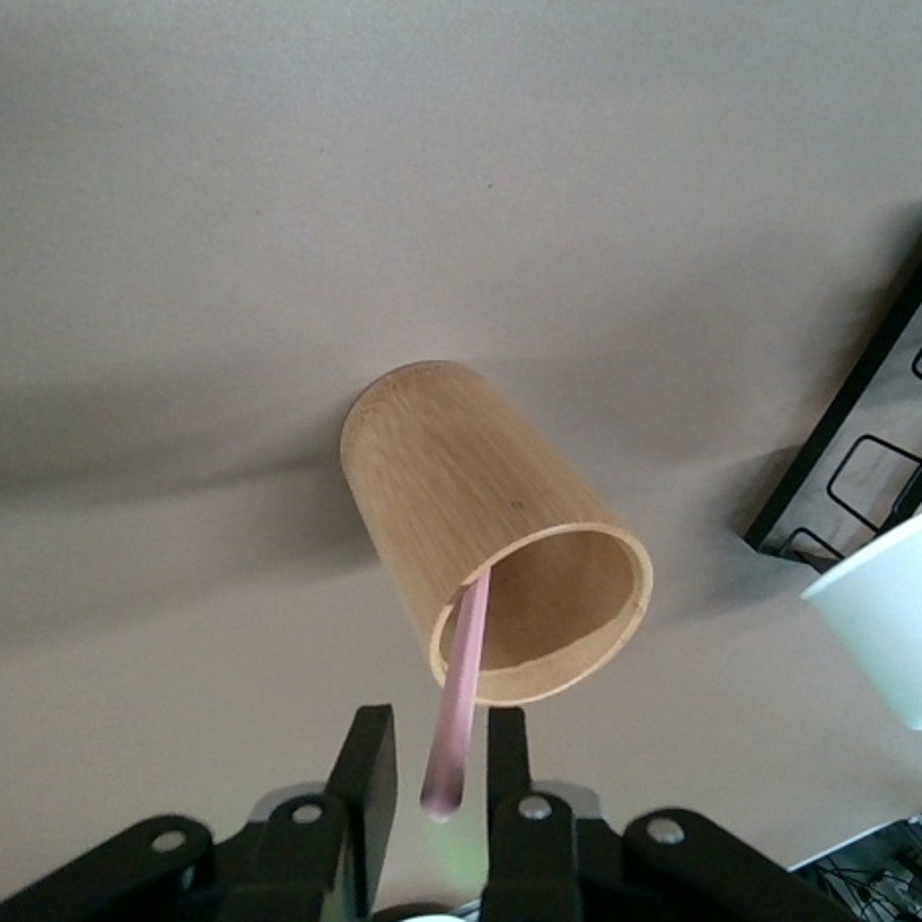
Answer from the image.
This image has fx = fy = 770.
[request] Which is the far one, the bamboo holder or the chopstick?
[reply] the bamboo holder
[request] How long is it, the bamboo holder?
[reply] 0.145 m
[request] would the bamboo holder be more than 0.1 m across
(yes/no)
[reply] no
